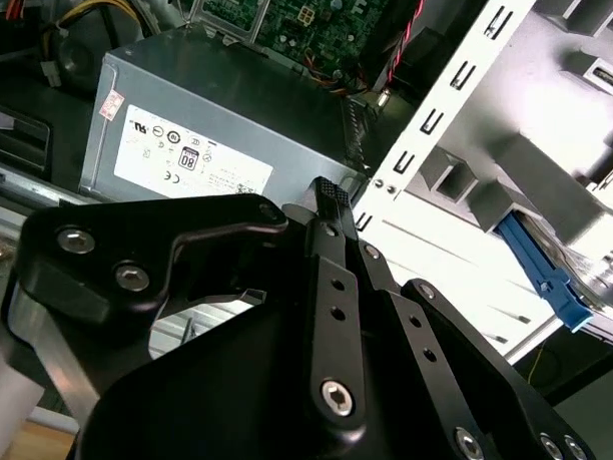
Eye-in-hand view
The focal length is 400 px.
pixel (589, 120) depth from viewpoint: 33.8 cm
pixel (430, 260) depth estimate: 43.3 cm
d_depth(pixel (610, 395), pixel (550, 186)): 137.0 cm
viewer distance to pixel (283, 172): 21.0 cm
which farther pixel (336, 258) vs pixel (226, 80): Pixel (226, 80)
range pixel (550, 186) to pixel (226, 80): 23.5 cm
